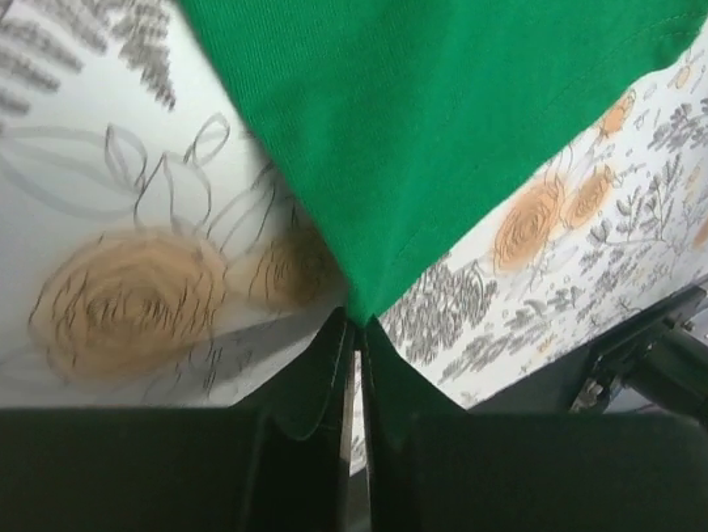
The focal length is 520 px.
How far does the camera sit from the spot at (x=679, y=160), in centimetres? 26.4 centimetres
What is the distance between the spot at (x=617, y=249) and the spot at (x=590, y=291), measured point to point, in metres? 0.027 metres
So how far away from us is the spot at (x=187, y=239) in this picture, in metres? 0.109 metres
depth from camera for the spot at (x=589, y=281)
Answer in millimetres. 274 millimetres
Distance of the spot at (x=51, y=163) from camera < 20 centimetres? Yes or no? yes
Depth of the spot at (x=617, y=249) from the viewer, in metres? 0.275 metres
